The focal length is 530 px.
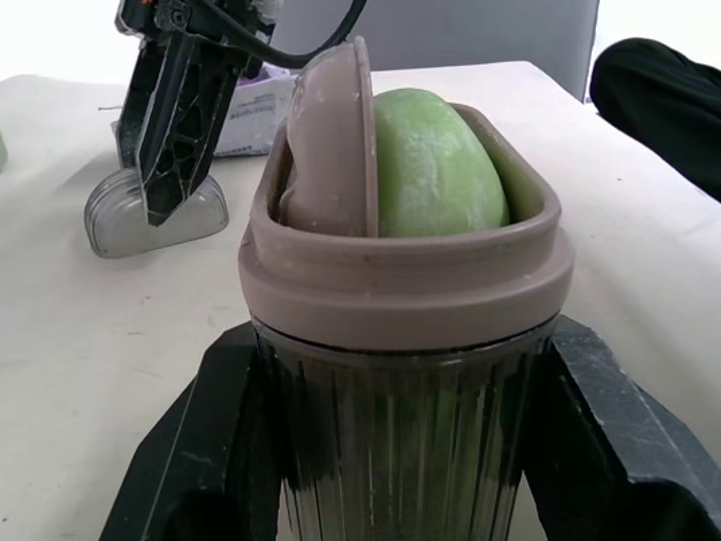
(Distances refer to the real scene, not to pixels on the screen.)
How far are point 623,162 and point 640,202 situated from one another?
56mm

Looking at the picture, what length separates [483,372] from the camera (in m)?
0.064

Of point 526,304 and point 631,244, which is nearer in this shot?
point 526,304

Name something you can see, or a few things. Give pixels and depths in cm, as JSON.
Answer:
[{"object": "green soap bar", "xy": [433, 168], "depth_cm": 6.5}, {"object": "crumpled soap pack", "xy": [252, 92], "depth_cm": 33.3}]

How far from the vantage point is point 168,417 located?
0.063 m

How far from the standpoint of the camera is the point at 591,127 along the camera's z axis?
35.8cm

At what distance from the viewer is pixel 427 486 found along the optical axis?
0.229 ft

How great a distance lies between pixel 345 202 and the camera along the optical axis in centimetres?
6.5

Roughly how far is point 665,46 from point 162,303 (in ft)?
2.931

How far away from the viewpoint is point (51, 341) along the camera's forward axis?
0.638 feet

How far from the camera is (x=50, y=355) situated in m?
0.187

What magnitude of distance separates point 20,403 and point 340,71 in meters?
0.164

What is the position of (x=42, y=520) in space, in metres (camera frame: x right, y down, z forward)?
(-0.081, 0.064, 0.131)

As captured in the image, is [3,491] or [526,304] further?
[3,491]

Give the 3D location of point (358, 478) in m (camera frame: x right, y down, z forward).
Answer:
(0.000, 0.028, 0.070)

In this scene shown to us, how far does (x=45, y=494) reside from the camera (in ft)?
0.450

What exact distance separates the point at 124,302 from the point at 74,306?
0.022m

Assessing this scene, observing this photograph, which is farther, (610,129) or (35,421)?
(610,129)
